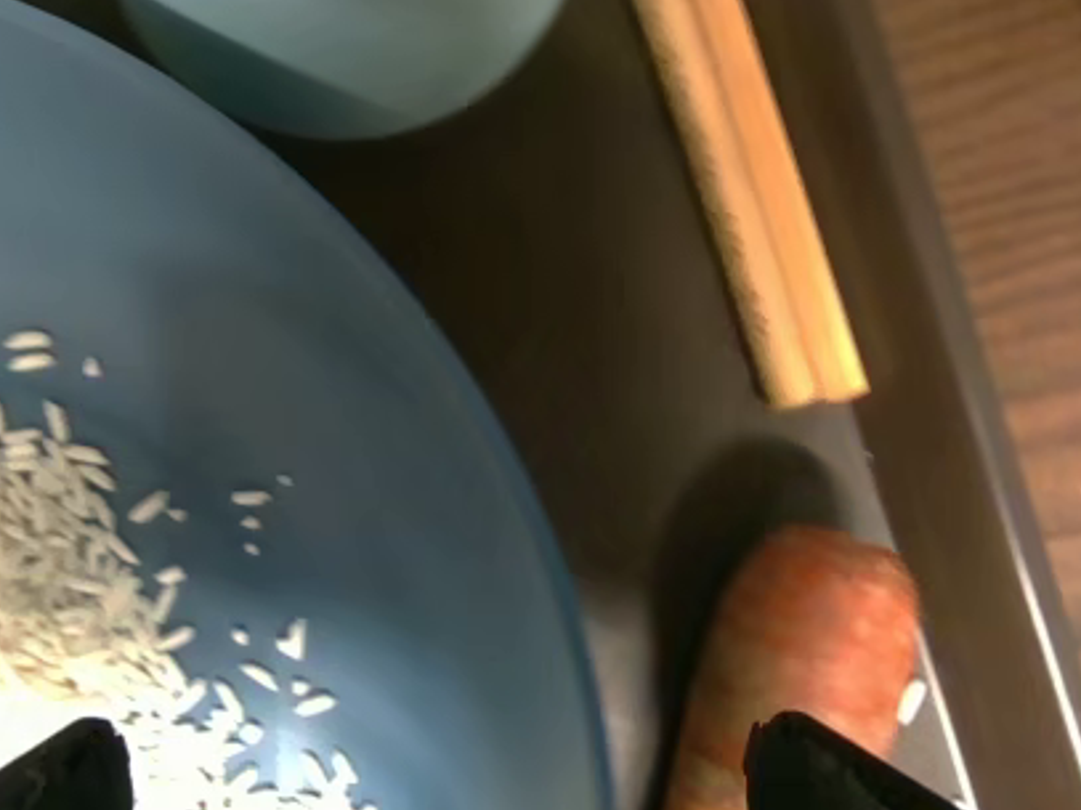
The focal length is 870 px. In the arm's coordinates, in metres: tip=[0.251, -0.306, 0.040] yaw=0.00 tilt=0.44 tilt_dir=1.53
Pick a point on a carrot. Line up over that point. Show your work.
Carrot: at (811, 644)
Spot straight below the gripper: (419, 676)
Error right in the picture ≈ 0.052 m
Error up in the picture ≈ 0.009 m
Picture right, in the arm's axes = (cos(yaw), sin(yaw)) = (cos(0.00), sin(0.00)) = (1.000, 0.000)
Picture up, in the arm's axes = (-sin(yaw), cos(yaw)) = (0.000, 1.000)
Move = error right · picture right + error up · picture up = 0.052 · (1.000, 0.000) + 0.009 · (0.000, 1.000) = (0.052, 0.009) m
Goal = tip + move = (0.251, -0.306) + (0.052, 0.009) = (0.303, -0.297) m
Length of the move = √(0.052² + 0.009²) = 0.053 m
Already lined up (within 0.02 m)? 0.053 ≥ 0.02, so no
